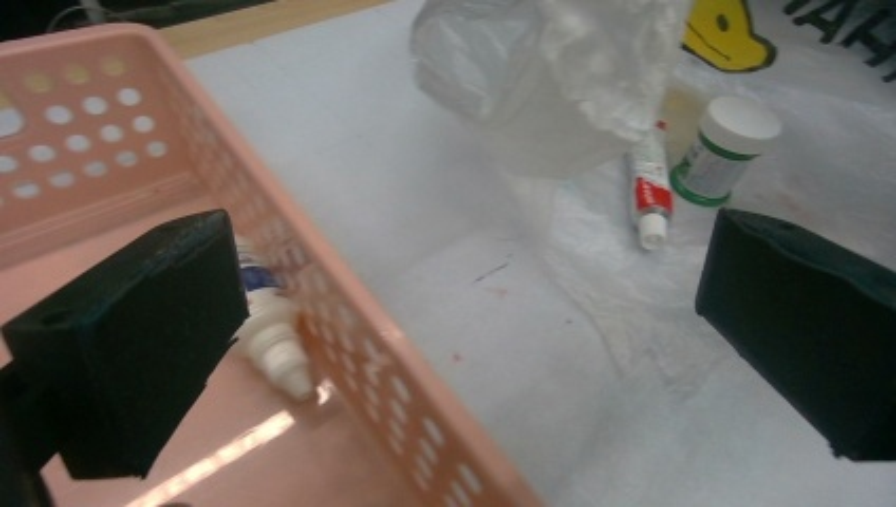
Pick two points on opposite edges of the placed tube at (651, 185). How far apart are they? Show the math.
Physical size ≈ 2.1 cm
Opposite edges: (633, 187), (668, 184)
Size in pixels = √((668 - 633)² + (187 - 184)²) = 35 px
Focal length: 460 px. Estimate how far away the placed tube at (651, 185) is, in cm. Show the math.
Depth = focal length × physical size / size in pixels = 460 × 2.1 / 35 = 27.6 cm
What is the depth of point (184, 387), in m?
0.068
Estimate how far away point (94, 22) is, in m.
1.276
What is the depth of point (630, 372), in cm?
21.2
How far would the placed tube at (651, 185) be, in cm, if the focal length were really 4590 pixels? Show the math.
Depth = focal length × physical size / size in pixels = 4590 × 2.1 / 35 = 275.4 cm
